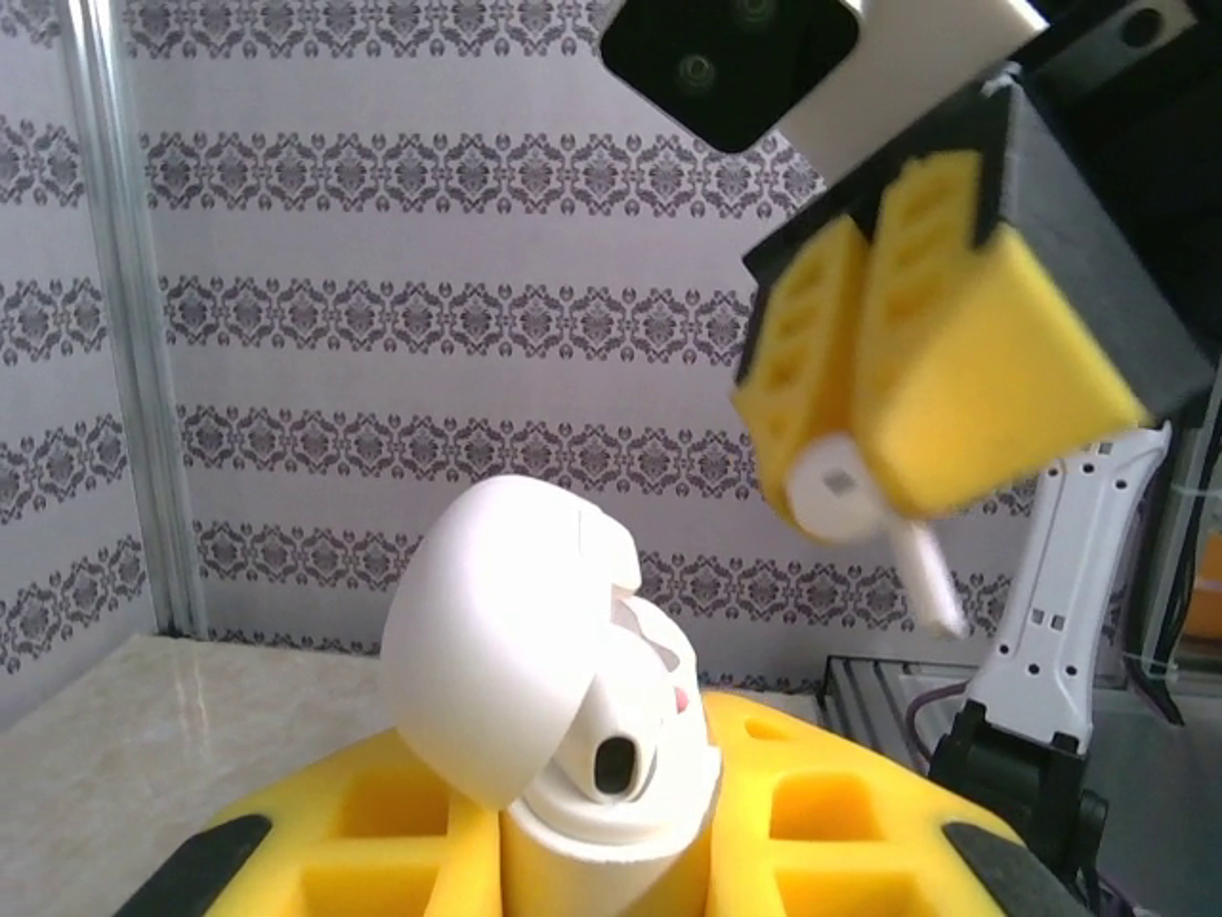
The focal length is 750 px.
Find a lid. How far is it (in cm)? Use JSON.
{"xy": [499, 621], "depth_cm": 6.2}
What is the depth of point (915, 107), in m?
0.153
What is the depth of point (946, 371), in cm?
10.3
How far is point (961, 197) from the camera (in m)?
0.116
